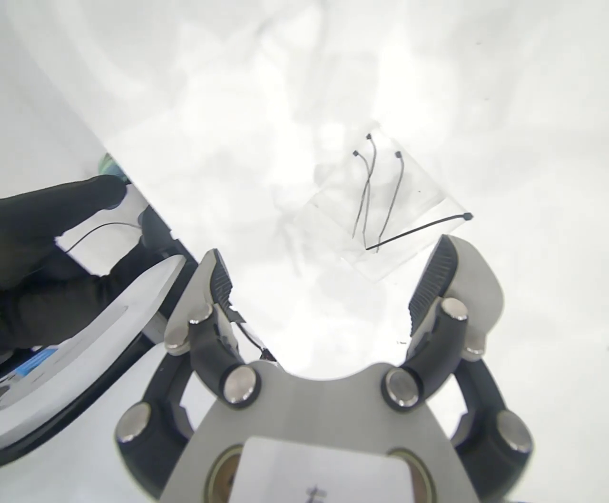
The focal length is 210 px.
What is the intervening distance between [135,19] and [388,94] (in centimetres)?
20.6

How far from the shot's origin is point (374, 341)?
0.287 m

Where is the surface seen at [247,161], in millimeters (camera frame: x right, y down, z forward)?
(-72, -71, 202)

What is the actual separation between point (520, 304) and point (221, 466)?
0.281m

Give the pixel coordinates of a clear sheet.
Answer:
(428, 191)

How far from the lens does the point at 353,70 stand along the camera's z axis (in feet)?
0.506

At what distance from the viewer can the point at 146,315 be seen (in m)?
0.359

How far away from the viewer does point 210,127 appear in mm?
194

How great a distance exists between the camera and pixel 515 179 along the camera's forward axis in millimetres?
167

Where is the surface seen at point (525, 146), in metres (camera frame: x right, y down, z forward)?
(0.149, -0.065, 0.156)

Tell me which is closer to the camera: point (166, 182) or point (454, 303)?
point (454, 303)

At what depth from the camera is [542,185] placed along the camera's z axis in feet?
0.541

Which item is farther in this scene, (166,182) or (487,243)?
(166,182)

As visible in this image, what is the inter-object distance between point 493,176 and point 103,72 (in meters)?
0.344

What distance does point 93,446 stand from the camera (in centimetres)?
22.5

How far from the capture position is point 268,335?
1.082 ft

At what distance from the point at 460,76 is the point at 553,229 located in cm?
14.7

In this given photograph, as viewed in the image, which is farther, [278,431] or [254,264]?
[254,264]
